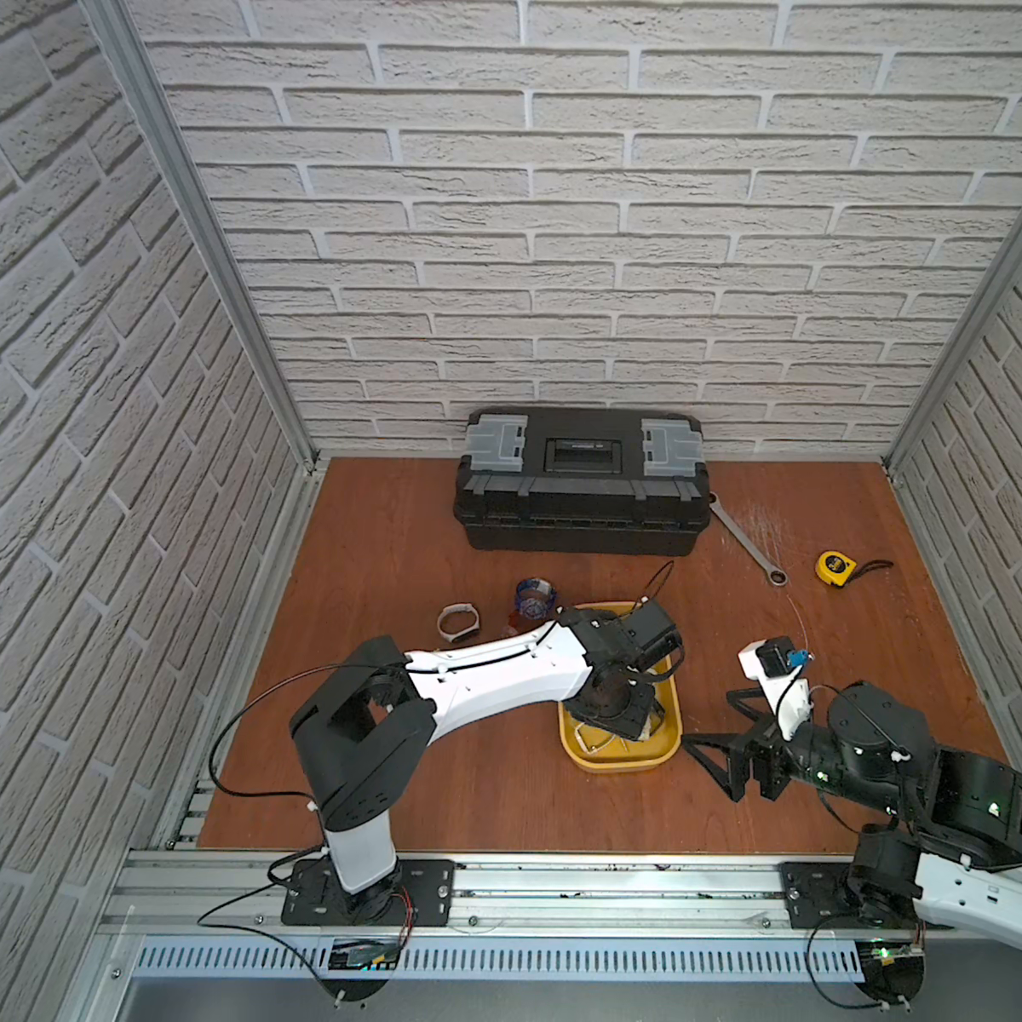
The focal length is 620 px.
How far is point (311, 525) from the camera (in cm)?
112.9
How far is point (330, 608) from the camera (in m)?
1.012
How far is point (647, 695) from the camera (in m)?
0.758
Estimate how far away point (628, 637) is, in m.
0.673
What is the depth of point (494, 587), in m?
1.046
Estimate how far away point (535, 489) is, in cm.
95.4
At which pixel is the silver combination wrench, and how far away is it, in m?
(777, 577), 1.054 m
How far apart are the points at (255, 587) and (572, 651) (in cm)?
75.2
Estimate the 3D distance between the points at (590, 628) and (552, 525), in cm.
37.9
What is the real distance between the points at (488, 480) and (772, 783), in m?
0.582
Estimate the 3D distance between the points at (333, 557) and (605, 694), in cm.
64.3
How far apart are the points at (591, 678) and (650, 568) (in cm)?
49.0
